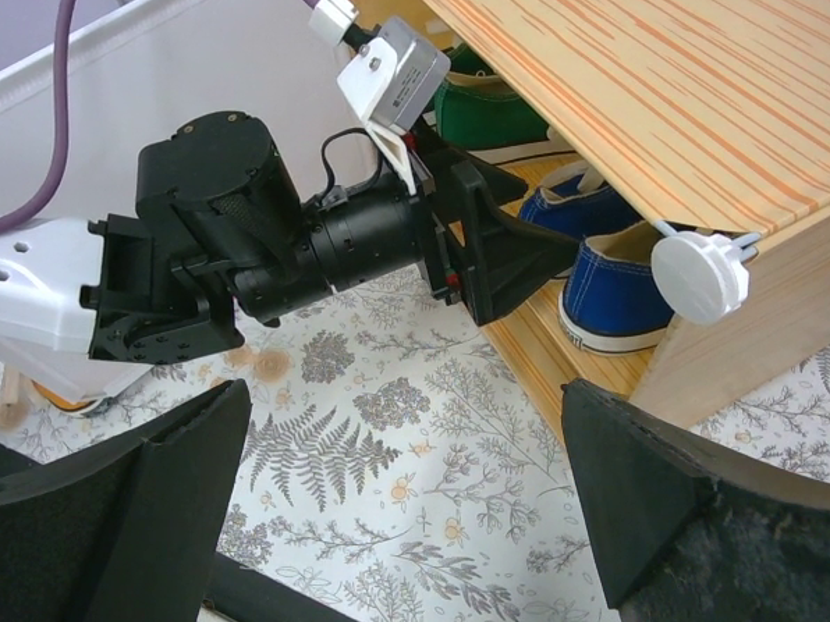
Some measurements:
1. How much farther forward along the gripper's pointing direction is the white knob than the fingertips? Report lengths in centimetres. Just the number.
5.6
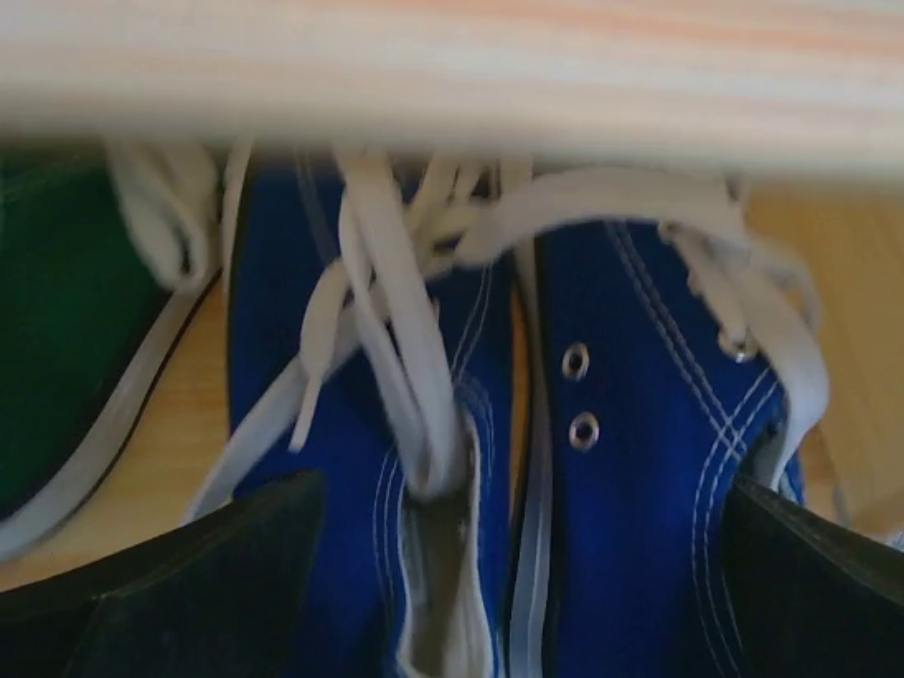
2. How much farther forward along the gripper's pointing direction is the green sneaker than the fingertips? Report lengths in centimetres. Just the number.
6.1
